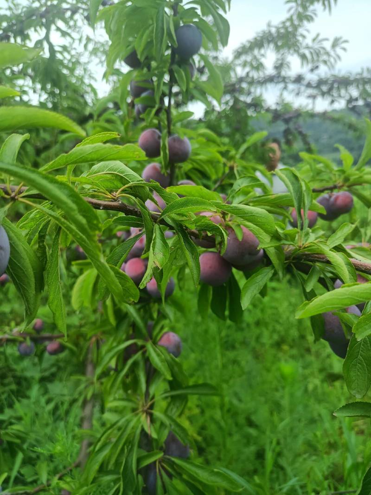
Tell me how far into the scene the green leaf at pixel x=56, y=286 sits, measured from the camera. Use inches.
20.4 inches.
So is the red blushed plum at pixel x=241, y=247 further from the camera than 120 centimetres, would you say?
No.
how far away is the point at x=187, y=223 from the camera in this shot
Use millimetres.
560 millimetres.
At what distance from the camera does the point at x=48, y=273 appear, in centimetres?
52.0 centimetres.
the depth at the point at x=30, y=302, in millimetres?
501 millimetres.
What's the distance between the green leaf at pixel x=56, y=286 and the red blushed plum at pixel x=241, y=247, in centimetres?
23.5 centimetres.
